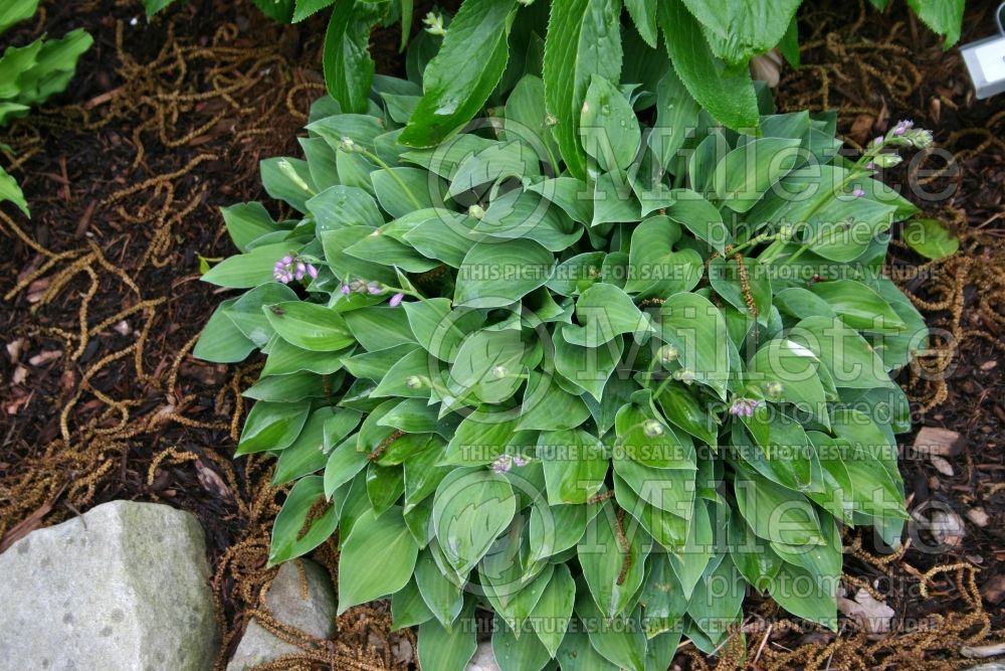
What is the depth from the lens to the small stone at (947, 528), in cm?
229.1
